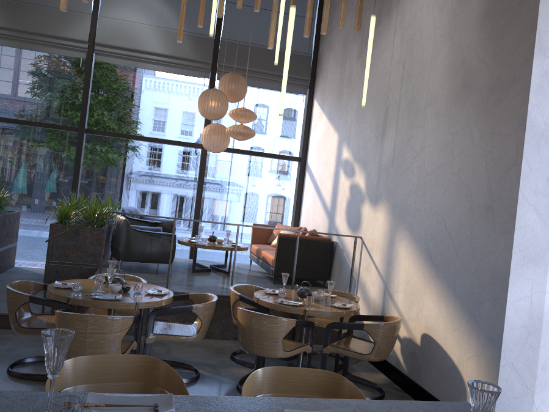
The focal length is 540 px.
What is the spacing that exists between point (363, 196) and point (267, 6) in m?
4.62

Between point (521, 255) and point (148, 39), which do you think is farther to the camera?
point (148, 39)

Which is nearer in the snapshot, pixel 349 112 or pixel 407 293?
pixel 407 293

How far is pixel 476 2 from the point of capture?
4819 millimetres

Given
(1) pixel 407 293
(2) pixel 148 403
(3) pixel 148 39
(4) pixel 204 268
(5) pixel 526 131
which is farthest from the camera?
(3) pixel 148 39

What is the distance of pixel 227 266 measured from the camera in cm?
918

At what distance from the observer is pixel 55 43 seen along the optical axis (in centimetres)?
903

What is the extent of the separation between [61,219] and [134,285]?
3.08 m

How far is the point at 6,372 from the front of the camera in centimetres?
475

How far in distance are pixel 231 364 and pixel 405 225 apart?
2.33 meters

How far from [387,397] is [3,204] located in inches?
246

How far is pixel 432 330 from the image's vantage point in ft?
16.3

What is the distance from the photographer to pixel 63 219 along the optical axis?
24.4ft

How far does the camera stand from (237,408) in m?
1.63

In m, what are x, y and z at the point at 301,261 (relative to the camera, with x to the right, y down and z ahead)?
(0.39, 0.79, 7.74)

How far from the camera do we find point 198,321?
531cm

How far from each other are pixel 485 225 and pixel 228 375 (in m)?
2.78

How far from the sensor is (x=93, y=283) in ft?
17.0

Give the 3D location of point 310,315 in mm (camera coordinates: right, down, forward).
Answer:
(336, 1014, 5048)

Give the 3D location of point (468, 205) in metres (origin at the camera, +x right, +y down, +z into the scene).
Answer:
(1.67, 0.00, 4.61)

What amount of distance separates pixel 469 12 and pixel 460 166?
1.44 m

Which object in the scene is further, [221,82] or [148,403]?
[221,82]

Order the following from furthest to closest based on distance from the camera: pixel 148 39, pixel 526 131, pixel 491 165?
pixel 148 39 > pixel 491 165 > pixel 526 131
